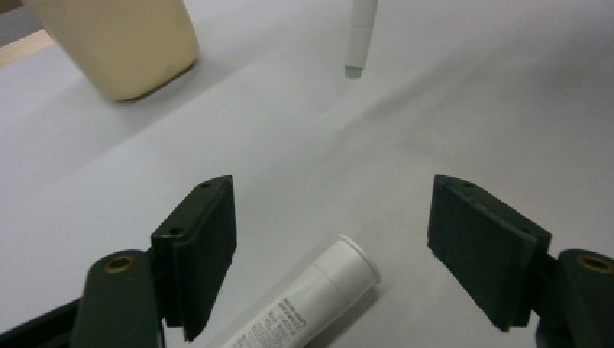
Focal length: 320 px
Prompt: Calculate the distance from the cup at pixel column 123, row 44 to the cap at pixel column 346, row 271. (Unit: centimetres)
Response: 19.9

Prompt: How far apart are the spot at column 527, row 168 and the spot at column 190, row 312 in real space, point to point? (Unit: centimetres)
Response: 18.7

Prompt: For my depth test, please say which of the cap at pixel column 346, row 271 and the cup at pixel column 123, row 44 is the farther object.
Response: cup

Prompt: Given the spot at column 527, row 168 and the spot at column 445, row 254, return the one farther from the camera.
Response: spot at column 527, row 168

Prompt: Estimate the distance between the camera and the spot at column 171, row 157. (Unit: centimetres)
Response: 20.4

